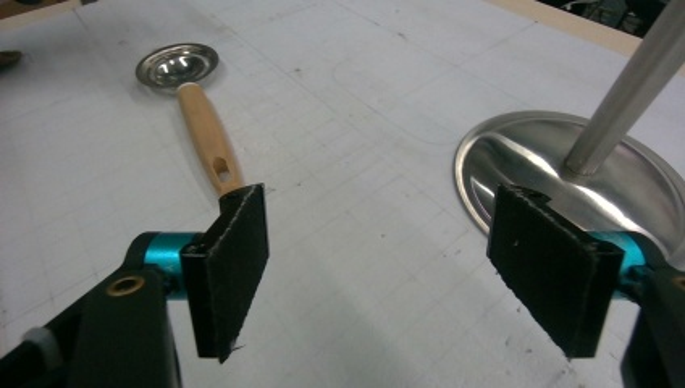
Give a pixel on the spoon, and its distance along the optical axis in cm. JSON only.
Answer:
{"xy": [205, 122], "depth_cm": 25.9}

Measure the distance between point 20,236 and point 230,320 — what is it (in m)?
0.233

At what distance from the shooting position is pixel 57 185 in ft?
0.819

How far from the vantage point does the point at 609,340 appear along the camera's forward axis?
0.167 metres

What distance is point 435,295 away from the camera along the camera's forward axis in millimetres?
187

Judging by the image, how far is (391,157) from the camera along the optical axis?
0.253 meters

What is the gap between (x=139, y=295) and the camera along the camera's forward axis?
0.062 metres

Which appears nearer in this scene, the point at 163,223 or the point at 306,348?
the point at 306,348

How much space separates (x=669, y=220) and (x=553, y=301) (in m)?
0.176

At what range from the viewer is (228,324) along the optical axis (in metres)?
0.077

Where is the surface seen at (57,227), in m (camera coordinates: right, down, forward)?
(-0.185, 0.021, 0.227)

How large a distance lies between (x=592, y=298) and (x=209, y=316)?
3.09 inches

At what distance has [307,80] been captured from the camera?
31.8 centimetres

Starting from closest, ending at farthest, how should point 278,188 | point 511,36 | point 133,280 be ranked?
1. point 133,280
2. point 278,188
3. point 511,36

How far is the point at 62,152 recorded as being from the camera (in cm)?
27.0

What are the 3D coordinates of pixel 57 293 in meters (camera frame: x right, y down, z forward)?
(-0.162, 0.056, 0.199)

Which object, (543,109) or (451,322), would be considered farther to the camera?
(543,109)

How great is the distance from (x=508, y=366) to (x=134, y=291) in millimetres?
165
